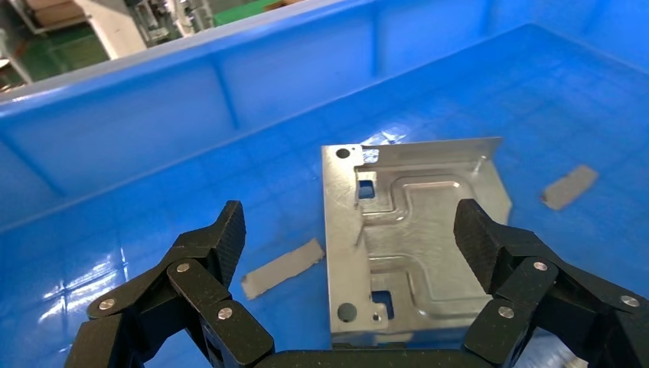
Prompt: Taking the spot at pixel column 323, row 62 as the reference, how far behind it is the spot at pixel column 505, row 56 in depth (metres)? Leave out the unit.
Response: 0.071

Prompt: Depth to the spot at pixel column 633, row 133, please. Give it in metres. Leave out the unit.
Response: 0.298

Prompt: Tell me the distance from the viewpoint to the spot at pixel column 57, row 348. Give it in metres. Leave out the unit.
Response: 0.215

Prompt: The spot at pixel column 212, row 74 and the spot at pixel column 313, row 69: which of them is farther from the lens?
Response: spot at pixel column 313, row 69

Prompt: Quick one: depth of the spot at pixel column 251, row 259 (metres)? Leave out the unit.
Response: 0.247

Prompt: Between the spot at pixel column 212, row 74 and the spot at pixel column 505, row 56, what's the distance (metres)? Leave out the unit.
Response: 0.332

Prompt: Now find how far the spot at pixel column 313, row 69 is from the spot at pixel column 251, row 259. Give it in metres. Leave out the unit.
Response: 0.185

